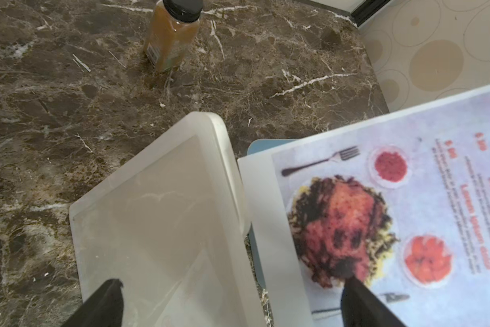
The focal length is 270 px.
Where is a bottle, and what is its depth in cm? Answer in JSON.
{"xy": [175, 25], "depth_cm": 29.6}
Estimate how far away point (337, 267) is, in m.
0.10
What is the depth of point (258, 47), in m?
0.48
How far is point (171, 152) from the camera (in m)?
0.14
